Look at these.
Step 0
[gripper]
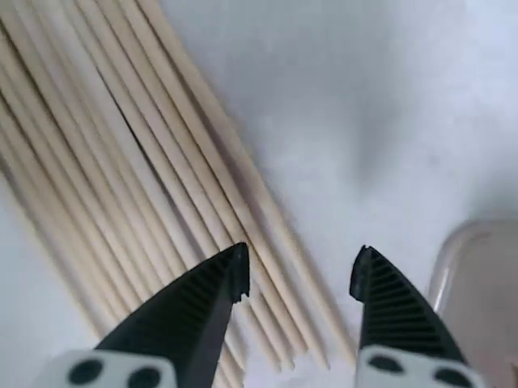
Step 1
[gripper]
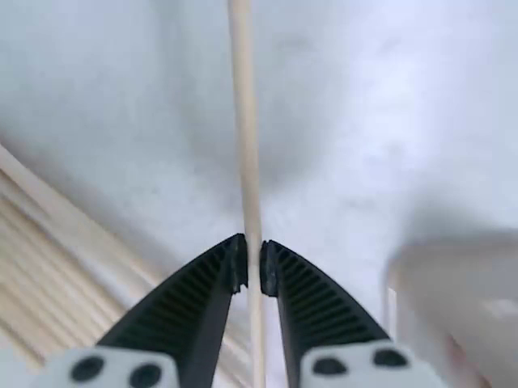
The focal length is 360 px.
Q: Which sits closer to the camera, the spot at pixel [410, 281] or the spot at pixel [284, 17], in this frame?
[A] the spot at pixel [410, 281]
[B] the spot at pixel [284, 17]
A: B
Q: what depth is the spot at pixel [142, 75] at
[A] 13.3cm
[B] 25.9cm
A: A
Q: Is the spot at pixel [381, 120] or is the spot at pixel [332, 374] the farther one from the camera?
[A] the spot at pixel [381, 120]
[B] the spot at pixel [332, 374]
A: A
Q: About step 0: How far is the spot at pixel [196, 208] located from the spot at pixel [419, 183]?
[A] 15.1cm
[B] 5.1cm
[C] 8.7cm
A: C
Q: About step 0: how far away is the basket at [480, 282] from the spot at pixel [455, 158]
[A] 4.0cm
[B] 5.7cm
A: B
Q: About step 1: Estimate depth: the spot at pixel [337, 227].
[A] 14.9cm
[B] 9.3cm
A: A
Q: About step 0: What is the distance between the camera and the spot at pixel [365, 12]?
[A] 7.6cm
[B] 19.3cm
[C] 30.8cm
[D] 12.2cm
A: D
